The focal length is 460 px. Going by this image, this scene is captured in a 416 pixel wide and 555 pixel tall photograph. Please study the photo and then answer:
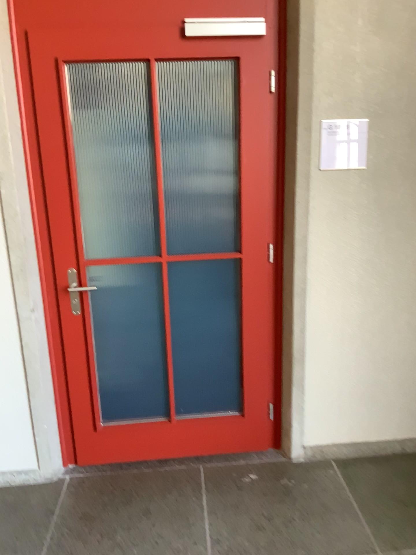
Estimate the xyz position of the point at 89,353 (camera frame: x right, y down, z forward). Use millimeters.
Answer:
(-587, 407, 2291)

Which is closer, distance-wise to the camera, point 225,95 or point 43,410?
point 225,95

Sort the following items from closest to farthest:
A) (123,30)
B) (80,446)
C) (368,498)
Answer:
(123,30), (368,498), (80,446)

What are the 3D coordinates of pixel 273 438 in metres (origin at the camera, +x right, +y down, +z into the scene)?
(0.36, 0.90, 2.50)

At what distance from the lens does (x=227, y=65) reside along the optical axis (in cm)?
203

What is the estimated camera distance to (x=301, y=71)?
79.0 inches

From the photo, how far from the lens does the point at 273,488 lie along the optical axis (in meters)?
2.24

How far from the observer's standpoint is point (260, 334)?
7.70ft

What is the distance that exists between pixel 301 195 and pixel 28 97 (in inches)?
49.7

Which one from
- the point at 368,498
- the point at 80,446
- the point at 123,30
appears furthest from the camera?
the point at 80,446

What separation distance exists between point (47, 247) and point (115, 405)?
2.94 ft

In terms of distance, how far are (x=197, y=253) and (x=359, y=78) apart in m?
1.07

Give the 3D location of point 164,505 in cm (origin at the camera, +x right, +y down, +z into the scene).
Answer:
(-20, 109, 216)

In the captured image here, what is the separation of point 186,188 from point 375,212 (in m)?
0.90

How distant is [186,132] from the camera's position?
2109 mm

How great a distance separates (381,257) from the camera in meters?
2.24

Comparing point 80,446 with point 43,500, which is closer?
point 43,500

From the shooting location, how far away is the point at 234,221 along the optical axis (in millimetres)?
2229

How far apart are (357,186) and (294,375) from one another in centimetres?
98

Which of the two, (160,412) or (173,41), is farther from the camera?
(160,412)

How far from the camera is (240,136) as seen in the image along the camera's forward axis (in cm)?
210

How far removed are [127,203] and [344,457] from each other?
2020 millimetres

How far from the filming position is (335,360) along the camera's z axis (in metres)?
2.35
